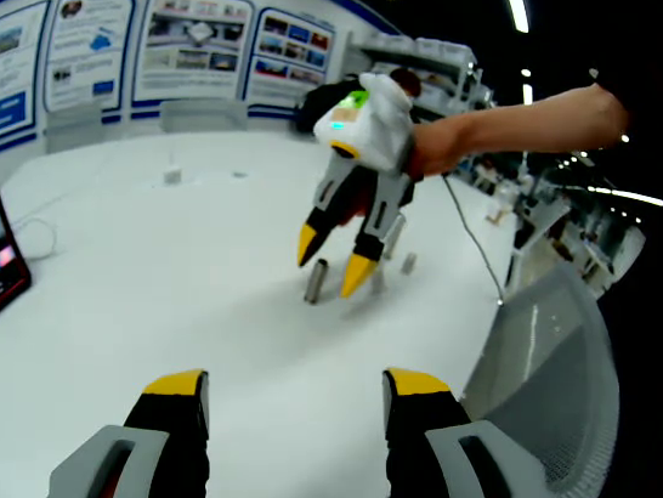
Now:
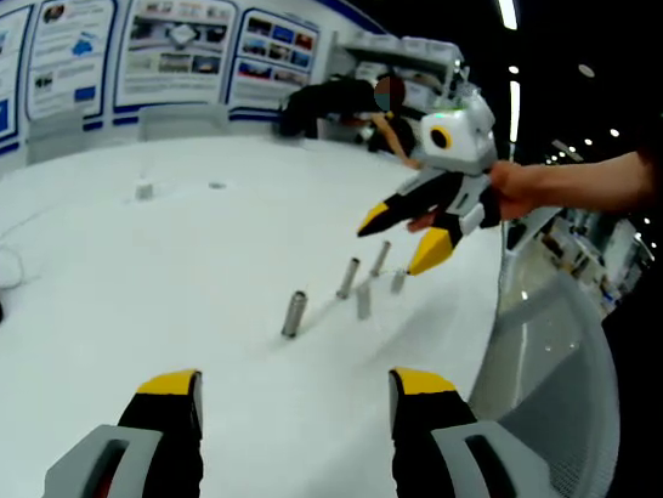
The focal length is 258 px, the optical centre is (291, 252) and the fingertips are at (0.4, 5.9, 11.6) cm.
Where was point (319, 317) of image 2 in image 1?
[337, 288]
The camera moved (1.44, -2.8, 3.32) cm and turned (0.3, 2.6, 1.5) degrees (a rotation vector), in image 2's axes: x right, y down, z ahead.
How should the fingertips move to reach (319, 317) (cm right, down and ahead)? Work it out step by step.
Match in image 1: (337, 288)
Lens distortion: small
Corrected for the turn = (337, 288) rotated by (-0.3, -2.6, -1.5) degrees = (326, 288)
Shift in y = 288 - 317 = -29 px
Pixels from centre = 288 - 252 = 36 px
Depth = (focal length × move down - pixels from centre × move ahead) / shift = (258 × (-2.8) - 36 × 3.32) / (-29) = (-722.4 - 119.52) / (-29) = -841.92 / (-29) = 29.0 cm
Right of the camera ≈ 3.3 cm
Down from the camera ≈ 7.5 cm
Offset = (right, down, depth) - fingertips = (3.3, 7.5, 29.0) - (0.4, 5.9, 11.6) = (2.9, 1.6, 17.4) cm
Would the fingertips close on that exact spot? no
